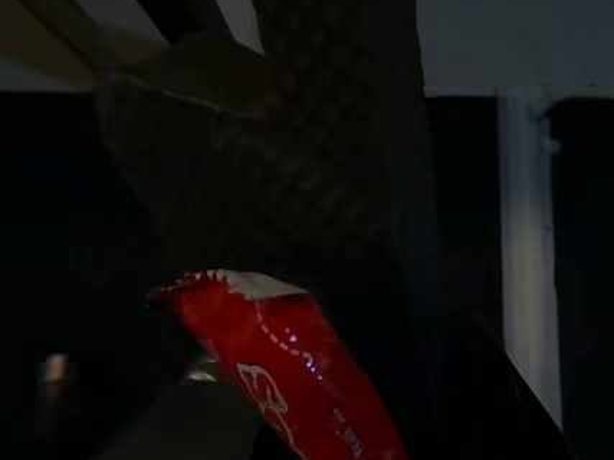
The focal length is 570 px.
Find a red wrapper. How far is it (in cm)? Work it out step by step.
Position in the image: (295, 393)
Edge pixels: (264, 417), (343, 344)
Size in the image = sqrt((343 - 264)^2 + (417 - 344)^2) = 108 px
Physical size ≈ 1.2 cm
Depth = focal length * physical size / size in the image = 570 * 1.2 / 108 = 6.3 cm
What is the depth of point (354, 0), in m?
0.07
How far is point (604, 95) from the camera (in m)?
0.64
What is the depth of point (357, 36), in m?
0.07
